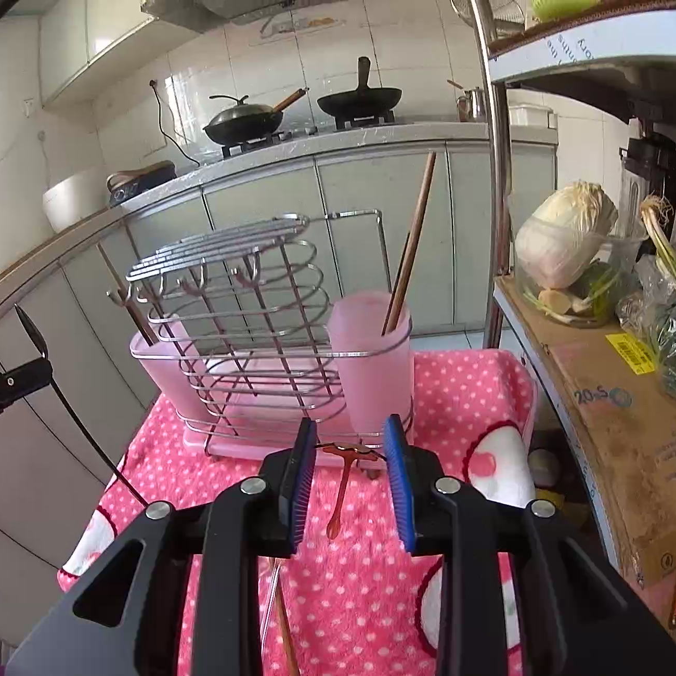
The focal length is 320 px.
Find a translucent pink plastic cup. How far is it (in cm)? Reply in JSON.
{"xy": [375, 384], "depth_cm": 23.4}
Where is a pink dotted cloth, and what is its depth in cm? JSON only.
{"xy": [352, 587], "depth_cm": 21.5}
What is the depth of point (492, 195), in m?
0.46
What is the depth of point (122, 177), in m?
0.86
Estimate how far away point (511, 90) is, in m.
0.85
